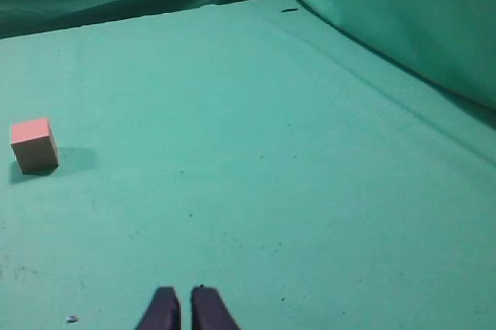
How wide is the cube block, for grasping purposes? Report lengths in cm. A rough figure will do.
3 cm
